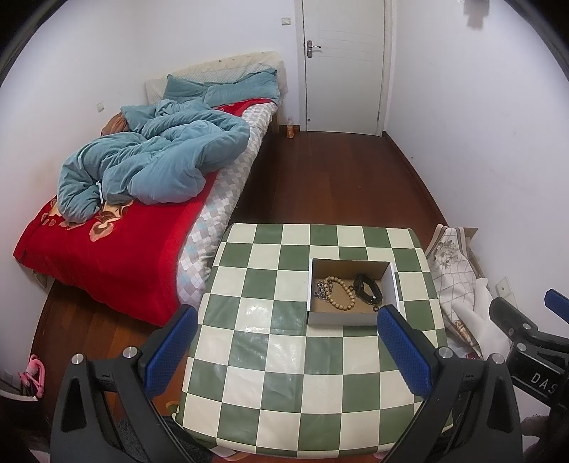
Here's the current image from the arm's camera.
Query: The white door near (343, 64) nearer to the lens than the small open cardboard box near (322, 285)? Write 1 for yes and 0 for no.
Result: 0
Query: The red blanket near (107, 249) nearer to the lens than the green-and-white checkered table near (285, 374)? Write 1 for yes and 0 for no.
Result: 0
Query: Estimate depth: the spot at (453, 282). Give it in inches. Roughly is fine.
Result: It's about 27 inches away.
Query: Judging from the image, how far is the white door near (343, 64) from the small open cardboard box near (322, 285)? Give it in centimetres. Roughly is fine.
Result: My estimate is 217 centimetres.
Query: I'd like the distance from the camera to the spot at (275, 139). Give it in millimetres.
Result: 2067 millimetres or so.
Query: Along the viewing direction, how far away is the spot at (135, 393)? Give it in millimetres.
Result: I'd say 44 millimetres.
